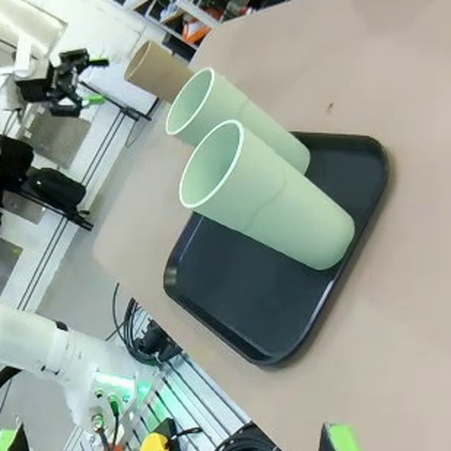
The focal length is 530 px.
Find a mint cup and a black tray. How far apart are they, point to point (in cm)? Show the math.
Mint cup: pixel (235, 183), depth ≈ 41.8 cm
Black tray: pixel (257, 297), depth ≈ 58.7 cm
Offset in the image plane ≈ 10.5 cm
Depth offset = 58.7 - 41.8 = 16.9 cm
Total distance = sqrt(offset in the image plane^2 + depth offset^2) = sqrt(10.5^2 + 16.9^2) = 19.9 cm
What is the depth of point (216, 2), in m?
2.770
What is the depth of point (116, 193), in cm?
403.2
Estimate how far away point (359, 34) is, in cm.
60.9
